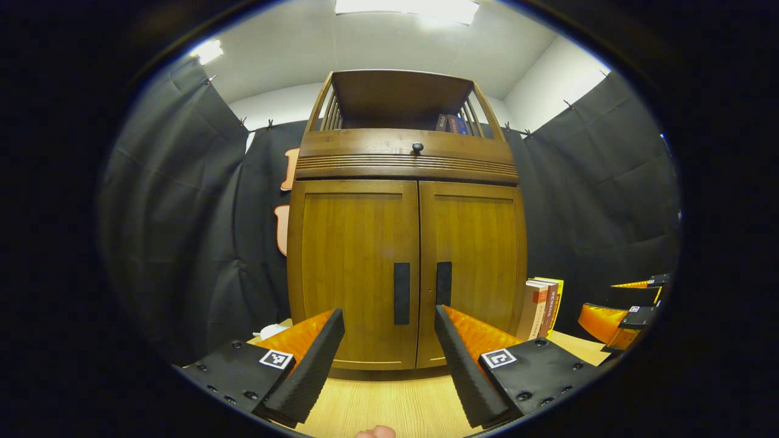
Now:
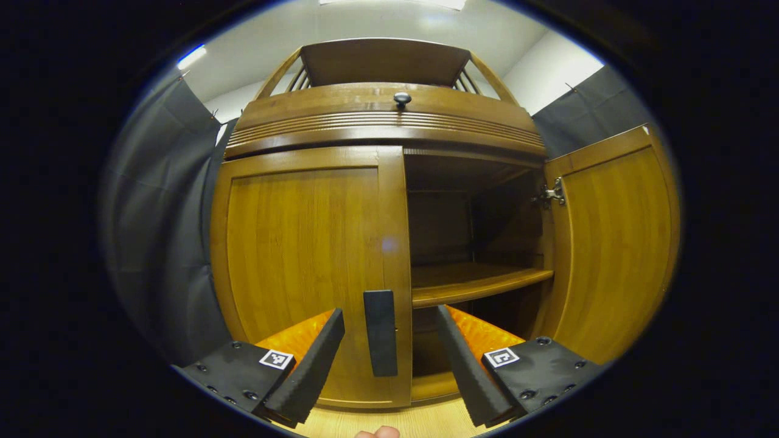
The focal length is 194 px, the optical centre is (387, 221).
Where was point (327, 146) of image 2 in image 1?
[370, 179]
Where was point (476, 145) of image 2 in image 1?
[464, 178]
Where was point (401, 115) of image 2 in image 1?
[417, 158]
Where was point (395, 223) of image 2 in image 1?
[411, 227]
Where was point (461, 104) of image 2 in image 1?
[457, 148]
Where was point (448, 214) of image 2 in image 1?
hidden
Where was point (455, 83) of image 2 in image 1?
[460, 110]
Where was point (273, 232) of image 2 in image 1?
[338, 230]
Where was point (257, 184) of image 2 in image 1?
[325, 199]
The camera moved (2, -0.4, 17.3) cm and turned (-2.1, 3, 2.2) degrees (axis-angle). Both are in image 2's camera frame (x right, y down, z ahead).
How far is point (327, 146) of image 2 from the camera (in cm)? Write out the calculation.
Same point in image 1: (370, 179)
Lens distortion: too large to triangulate
Depth by eye ≈ 24.0 cm
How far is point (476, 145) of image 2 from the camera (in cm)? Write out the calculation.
Same point in image 1: (464, 178)
Lens distortion: too large to triangulate
Depth by eye ≈ 25.5 cm
